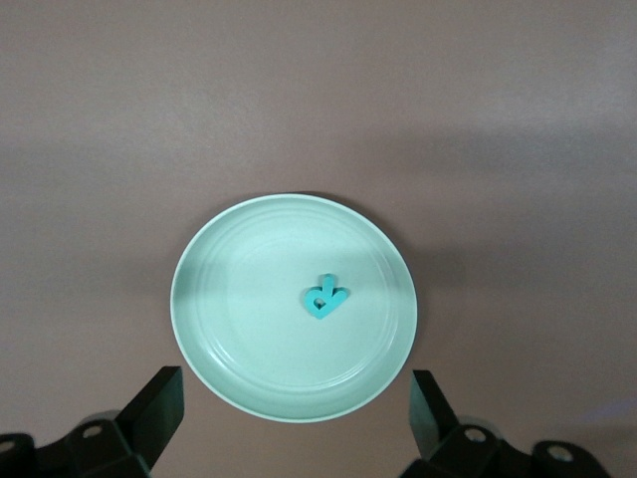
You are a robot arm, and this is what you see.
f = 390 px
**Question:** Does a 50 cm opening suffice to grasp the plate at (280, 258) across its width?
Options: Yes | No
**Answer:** Yes

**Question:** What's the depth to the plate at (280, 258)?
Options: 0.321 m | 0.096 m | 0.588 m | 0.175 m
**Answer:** 0.321 m

